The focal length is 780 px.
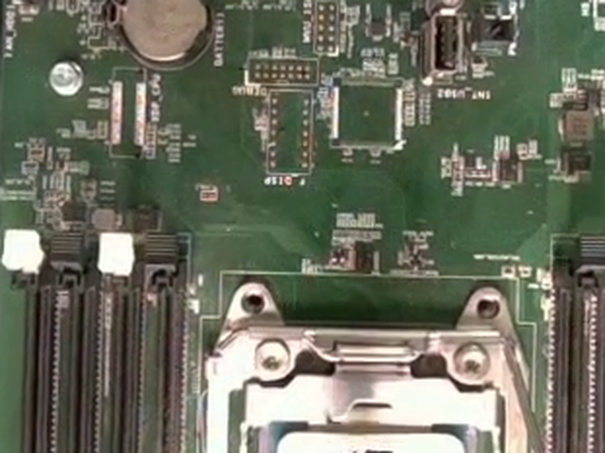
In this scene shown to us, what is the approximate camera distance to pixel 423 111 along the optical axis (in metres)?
0.184

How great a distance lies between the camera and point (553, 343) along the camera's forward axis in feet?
0.607

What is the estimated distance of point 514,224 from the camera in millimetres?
186

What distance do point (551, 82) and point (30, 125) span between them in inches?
4.96

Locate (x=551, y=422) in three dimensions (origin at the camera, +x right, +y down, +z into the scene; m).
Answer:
(0.059, 0.046, 0.186)

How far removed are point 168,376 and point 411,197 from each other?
0.234ft

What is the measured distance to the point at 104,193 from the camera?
18.5 centimetres

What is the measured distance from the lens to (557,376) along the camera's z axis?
0.606ft

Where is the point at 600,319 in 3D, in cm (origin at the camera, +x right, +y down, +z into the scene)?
(7.0, 2.2, 18.3)

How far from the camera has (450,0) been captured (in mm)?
172

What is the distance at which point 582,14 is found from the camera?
18.4 cm

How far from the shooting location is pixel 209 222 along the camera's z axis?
0.185m

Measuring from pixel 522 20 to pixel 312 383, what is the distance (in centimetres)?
10.0

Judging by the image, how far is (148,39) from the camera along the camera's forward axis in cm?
17.7

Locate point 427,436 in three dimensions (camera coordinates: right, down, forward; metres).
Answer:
(0.028, 0.048, 0.179)

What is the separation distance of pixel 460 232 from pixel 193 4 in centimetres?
8.3

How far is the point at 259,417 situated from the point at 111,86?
85 mm
